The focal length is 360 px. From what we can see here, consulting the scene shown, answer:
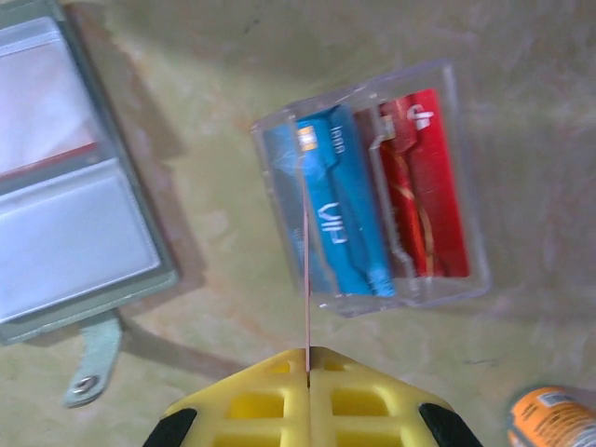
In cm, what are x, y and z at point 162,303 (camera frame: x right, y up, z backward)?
(-8.0, -4.6, -21.0)

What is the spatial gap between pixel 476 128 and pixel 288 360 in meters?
0.191

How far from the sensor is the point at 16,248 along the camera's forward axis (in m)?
0.188

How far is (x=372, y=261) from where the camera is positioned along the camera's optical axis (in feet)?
0.571

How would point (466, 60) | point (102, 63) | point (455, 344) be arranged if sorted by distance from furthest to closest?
point (455, 344) → point (466, 60) → point (102, 63)

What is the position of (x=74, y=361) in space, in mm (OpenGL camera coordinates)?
(-133, -81, -211)

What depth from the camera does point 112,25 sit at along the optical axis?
0.606ft

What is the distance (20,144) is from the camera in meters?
0.180

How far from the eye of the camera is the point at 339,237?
18.2 centimetres

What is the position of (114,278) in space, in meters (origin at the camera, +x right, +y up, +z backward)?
(-0.102, -0.030, -0.197)

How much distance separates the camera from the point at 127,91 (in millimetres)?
190

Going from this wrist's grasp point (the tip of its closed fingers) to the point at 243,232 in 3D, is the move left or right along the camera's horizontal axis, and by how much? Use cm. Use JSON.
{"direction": "left", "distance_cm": 3.5}

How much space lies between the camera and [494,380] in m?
0.243

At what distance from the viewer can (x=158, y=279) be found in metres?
0.205

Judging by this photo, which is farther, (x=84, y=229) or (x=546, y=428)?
(x=546, y=428)

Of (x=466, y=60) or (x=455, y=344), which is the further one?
(x=455, y=344)

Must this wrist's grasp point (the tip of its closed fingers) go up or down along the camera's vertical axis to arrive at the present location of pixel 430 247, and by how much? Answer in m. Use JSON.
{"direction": "up", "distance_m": 0.026}

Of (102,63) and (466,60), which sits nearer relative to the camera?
(102,63)

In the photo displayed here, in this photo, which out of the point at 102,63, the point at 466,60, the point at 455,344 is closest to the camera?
the point at 102,63

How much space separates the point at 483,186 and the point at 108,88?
0.221 meters

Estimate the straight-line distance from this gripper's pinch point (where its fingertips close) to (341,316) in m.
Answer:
0.134

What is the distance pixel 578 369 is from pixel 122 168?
1.054 feet

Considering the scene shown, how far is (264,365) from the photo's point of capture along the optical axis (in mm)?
80

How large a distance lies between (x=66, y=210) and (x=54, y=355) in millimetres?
88

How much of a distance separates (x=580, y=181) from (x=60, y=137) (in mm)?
303

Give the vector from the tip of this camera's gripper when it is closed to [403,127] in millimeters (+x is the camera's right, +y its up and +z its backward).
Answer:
(43, 79, -65)

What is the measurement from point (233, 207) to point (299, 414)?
6.14 inches
